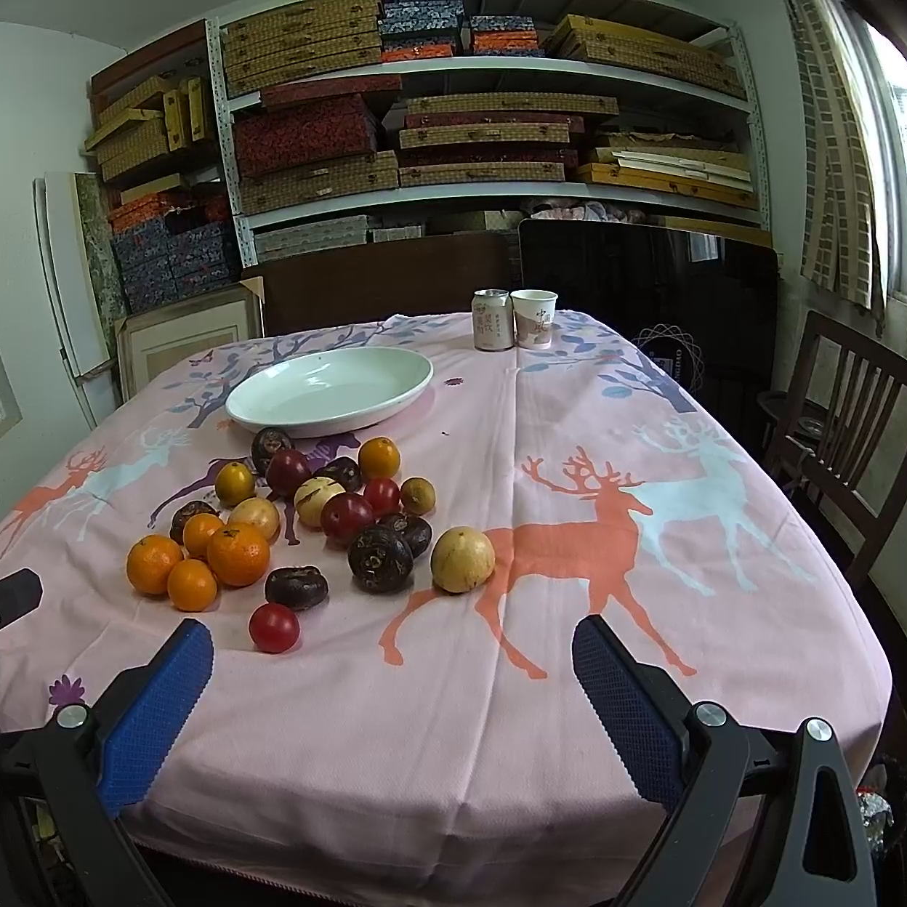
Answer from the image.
How far is the paper cup from me, looking through this camera, in millimeters? Roughly is fine. Say it as you would aloud.

five hundred ninety-nine millimetres

Which of these two is further from the camera: the white plate, the small red tomato at (273, 628)?

the white plate

Is the tan round fruit at (463, 559)'s width under 90 millimetres?

yep

